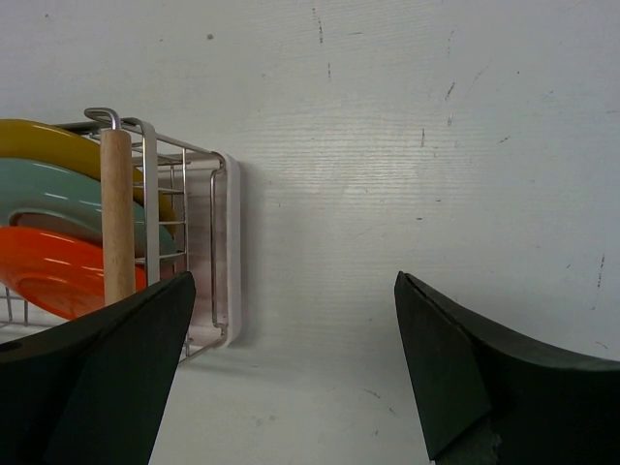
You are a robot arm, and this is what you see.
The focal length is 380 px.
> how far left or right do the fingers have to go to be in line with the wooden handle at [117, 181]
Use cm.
left 9.2
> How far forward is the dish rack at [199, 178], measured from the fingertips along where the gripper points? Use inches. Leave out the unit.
7.3
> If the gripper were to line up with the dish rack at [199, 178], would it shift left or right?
left
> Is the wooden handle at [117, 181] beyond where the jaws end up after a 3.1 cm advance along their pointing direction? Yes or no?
Yes
